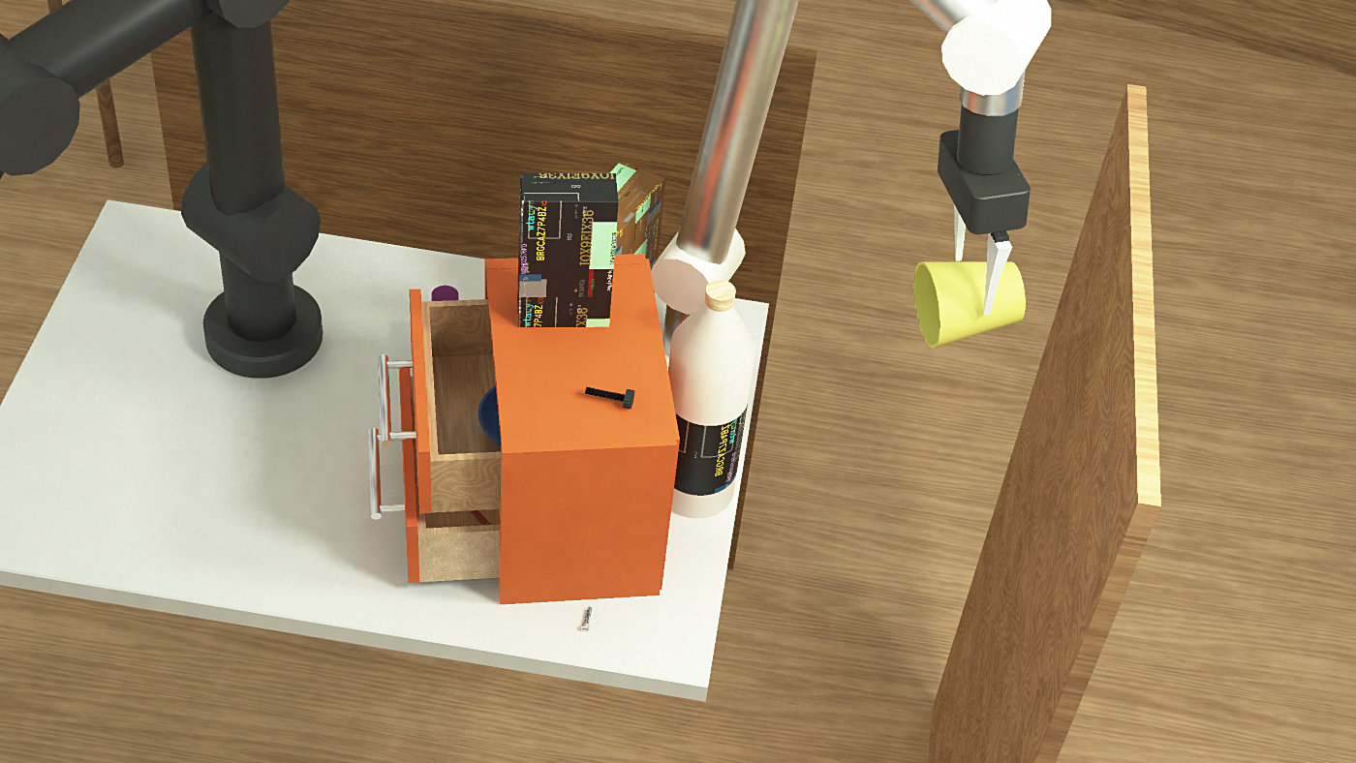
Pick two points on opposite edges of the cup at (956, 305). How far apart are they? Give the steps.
Actual size ≈ 12.1 cm
Edge pixels: (915, 305), (1025, 305)
Apparent size = 1025 - 915 = 110 px
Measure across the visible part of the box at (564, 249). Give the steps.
Actual size ≈ 9.4 cm
Edge pixels: (518, 249), (614, 251)
Apparent size = √((614 - 518)² + (251 - 249)²) = 96 px
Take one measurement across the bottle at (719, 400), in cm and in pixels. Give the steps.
Actual size ≈ 7.9 cm
Edge pixels: (672, 395), (747, 403)
Apparent size = √((747 - 672)² + (403 - 395)²) = 75 px
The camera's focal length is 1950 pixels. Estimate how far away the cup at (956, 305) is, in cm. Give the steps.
Depth = focal length · actual size / apparent size = 1950 · 12.1 / 110 = 214.5 cm
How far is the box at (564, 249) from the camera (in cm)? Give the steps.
Depth = focal length · actual size / apparent size = 1950 · 9.4 / 96 = 190.9 cm
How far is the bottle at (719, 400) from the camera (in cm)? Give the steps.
Depth = focal length · actual size / apparent size = 1950 · 7.9 / 75 = 205.4 cm
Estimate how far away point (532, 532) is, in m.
1.97
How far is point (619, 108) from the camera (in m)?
2.48
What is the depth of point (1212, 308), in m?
3.64
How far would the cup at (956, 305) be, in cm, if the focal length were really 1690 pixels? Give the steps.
Depth = focal length · actual size / apparent size = 1690 · 12.1 / 110 = 185.9 cm
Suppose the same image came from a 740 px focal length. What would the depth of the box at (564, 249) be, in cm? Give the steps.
Depth = focal length · actual size / apparent size = 740 · 9.4 / 96 = 72.5 cm
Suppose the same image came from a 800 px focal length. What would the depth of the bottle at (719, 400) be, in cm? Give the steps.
Depth = focal length · actual size / apparent size = 800 · 7.9 / 75 = 84.3 cm
